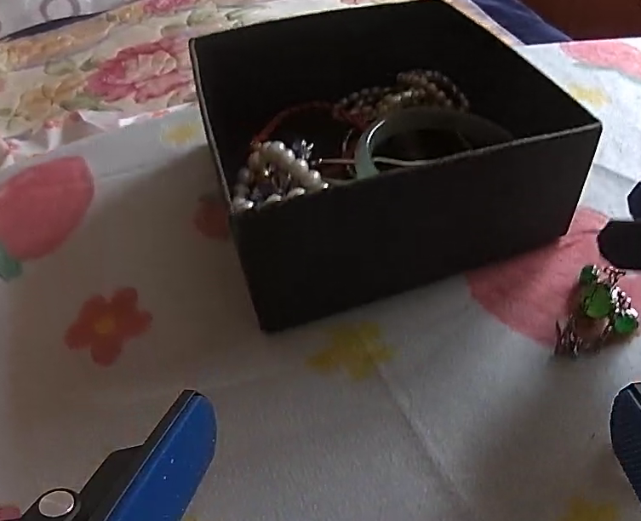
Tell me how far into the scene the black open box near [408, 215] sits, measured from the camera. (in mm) 157 millimeters
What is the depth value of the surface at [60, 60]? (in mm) 1027 millimeters
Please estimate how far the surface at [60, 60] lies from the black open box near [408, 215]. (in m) 1.159 meters
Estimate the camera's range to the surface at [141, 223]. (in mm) 222 millimeters
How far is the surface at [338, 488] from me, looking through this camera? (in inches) 5.5 inches
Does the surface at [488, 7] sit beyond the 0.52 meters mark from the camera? yes
